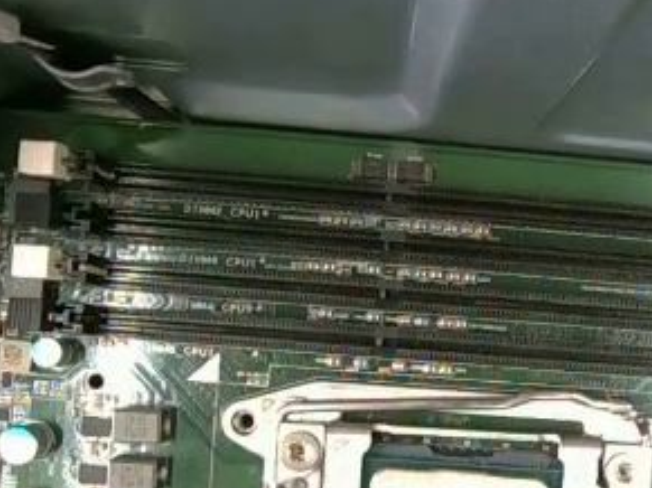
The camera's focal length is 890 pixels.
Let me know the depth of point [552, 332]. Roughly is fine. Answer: roughly 8 inches
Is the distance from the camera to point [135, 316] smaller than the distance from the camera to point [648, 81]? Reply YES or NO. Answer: NO
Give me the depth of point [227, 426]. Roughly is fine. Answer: roughly 8 inches
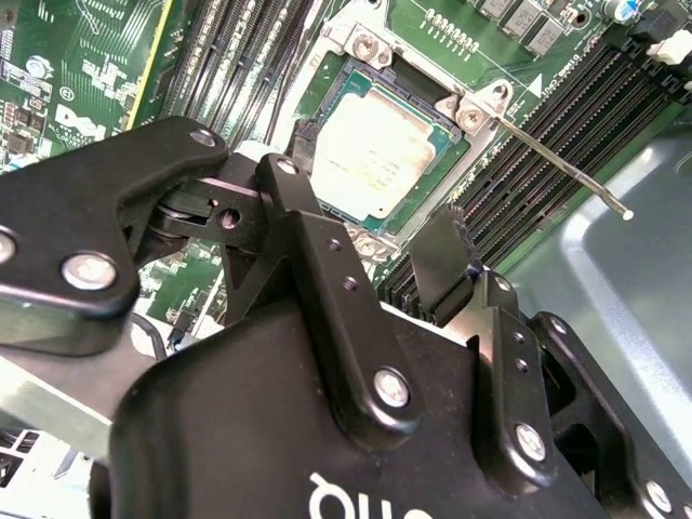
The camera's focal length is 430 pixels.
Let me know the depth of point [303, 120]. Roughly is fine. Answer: roughly 6 inches
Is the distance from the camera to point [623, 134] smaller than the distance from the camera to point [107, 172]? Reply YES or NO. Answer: NO
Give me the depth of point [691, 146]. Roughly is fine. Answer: roughly 6 inches
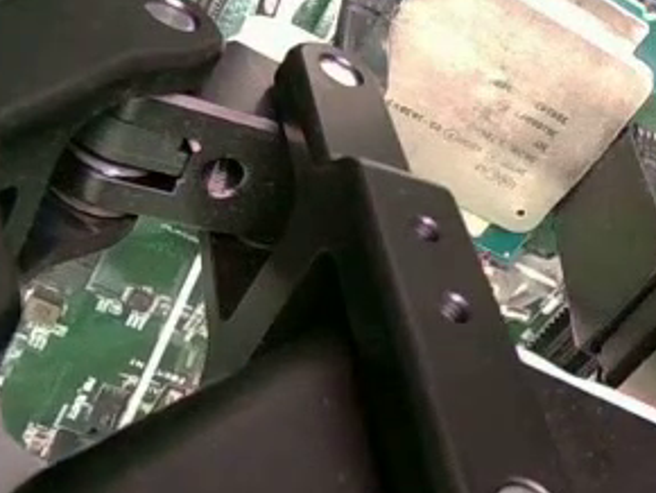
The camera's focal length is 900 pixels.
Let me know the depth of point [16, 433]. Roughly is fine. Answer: roughly 9 inches
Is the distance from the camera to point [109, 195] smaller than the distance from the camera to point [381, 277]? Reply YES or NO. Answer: NO
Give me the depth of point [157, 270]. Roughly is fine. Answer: roughly 7 inches
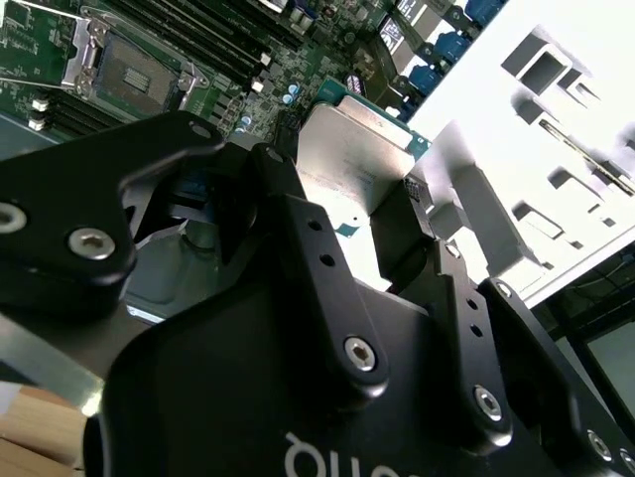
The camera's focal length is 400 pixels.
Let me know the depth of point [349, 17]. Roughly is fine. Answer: roughly 11 inches
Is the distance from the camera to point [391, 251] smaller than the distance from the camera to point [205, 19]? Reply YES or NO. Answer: YES
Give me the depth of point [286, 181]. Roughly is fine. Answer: roughly 4 inches
